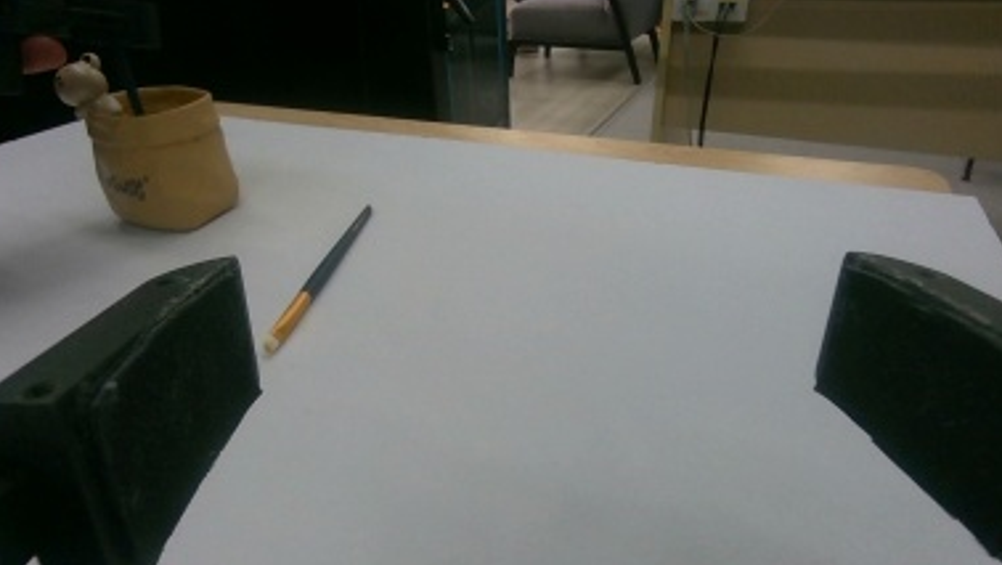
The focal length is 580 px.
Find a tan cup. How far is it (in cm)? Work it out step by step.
Pixel: (163, 160)
Edges: (98, 178), (225, 140)
Apparent size = sqrt((225 - 98)**2 + (178 - 140)**2) = 133 px
True size ~ 8.2 cm
Distance = focal length * true size / apparent size = 580 * 8.2 / 133 = 35.8 cm
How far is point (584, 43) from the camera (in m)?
3.234
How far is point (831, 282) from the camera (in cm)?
28.8
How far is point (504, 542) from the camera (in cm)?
18.0
